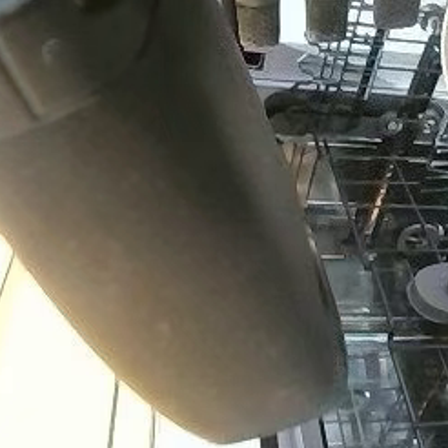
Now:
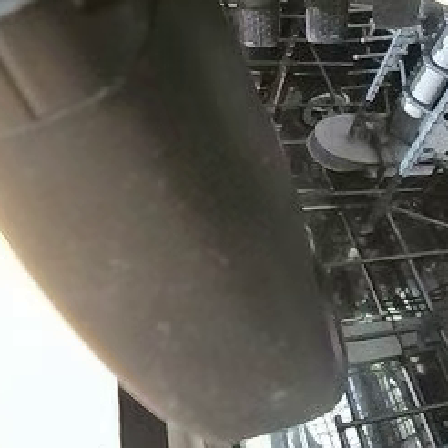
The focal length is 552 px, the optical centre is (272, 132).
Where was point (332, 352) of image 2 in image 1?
on the gripper
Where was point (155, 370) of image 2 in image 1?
on the gripper
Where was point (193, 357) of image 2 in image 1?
on the gripper
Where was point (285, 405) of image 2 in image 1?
on the gripper
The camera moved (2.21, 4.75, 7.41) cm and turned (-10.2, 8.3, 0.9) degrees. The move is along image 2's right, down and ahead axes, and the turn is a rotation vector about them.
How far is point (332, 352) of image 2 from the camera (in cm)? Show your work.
Match in image 1: it moves with the camera, so can't triangulate
Depth ≈ 7.5 cm
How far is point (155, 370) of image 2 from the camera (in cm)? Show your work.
Match in image 1: it moves with the camera, so can't triangulate
Depth ≈ 6.5 cm
